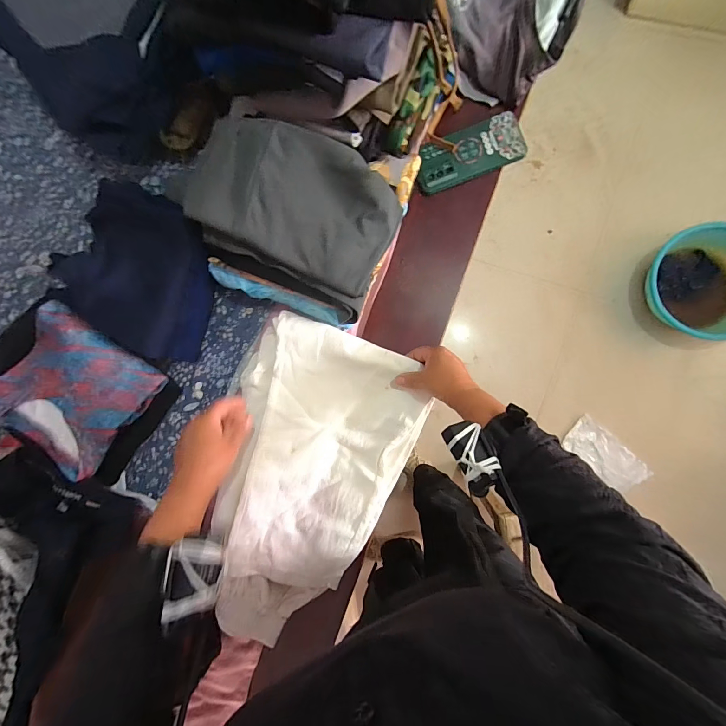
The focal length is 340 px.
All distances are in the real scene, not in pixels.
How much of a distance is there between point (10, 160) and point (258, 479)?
2.574 feet

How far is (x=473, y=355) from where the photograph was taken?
119.9cm

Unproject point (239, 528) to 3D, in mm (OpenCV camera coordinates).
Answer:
(-169, 226, 464)

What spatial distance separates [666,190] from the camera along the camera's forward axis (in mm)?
1228

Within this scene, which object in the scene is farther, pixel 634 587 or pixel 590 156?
pixel 590 156

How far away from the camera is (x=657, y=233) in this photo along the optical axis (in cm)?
119.6

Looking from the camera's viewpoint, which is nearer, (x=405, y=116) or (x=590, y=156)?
(x=405, y=116)

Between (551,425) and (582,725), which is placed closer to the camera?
(582,725)

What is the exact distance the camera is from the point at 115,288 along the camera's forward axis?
468 mm

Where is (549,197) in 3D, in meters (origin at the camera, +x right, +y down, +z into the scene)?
(0.662, -0.590, 1.203)

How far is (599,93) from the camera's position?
1175 millimetres

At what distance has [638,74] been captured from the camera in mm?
1165

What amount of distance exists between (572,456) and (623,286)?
117.2 cm

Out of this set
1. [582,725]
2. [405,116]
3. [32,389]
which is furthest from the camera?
[32,389]

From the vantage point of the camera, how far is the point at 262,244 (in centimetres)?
42.2

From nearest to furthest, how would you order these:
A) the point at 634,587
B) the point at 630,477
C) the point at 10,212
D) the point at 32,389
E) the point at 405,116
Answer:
the point at 634,587
the point at 405,116
the point at 32,389
the point at 10,212
the point at 630,477

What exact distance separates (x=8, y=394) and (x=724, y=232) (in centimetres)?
180.0

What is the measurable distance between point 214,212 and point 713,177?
5.622 feet

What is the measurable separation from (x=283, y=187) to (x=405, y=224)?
204 millimetres

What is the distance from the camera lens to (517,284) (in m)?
1.201

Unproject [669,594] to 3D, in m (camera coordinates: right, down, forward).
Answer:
(0.187, 0.141, 0.206)

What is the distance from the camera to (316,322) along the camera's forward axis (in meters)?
0.494

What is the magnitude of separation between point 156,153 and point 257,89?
246 mm
